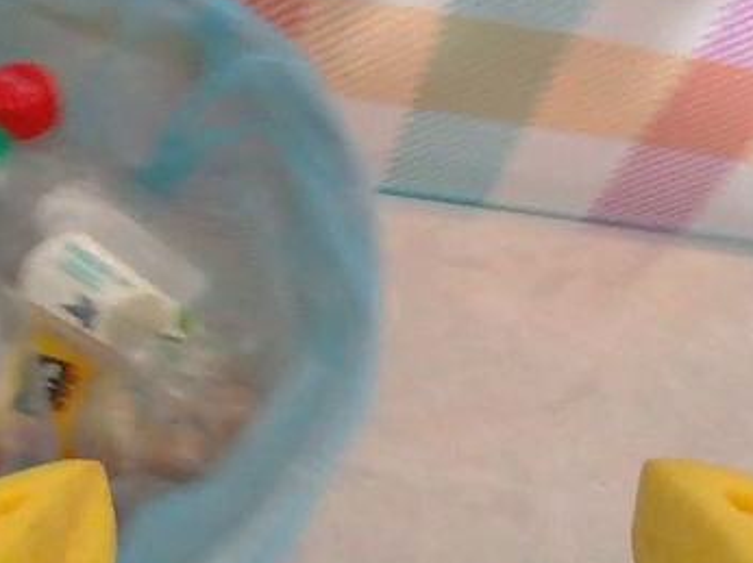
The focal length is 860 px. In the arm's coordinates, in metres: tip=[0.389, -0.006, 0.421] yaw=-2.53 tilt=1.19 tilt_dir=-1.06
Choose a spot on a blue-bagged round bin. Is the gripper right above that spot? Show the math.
Blue-bagged round bin: pixel (336, 248)
Going straight down, the gripper lands: below the picture
Offset right in the picture ~ 0.021 m
Offset up in the picture ~ 0.127 m
Picture right, in the arm's axes = (cos(yaw), sin(yaw)) = (cos(-2.53), sin(-2.53)) = (-0.819, -0.574)
Picture up, in the arm's axes = (-sin(yaw), cos(yaw)) = (0.574, -0.819)
Move = offset right * picture right + offset up * picture up = 0.021 * (-0.819, -0.574) + 0.127 * (0.574, -0.819) = (0.056, -0.116) m
New position = tip + move = (0.389, -0.006) + (0.056, -0.116) = (0.445, -0.122) m
Length of the move = sqrt(0.056**2 + (-0.116)**2) = 0.129 m
Lined up (within 0.02 m)? 0.129 >= 0.02, so no
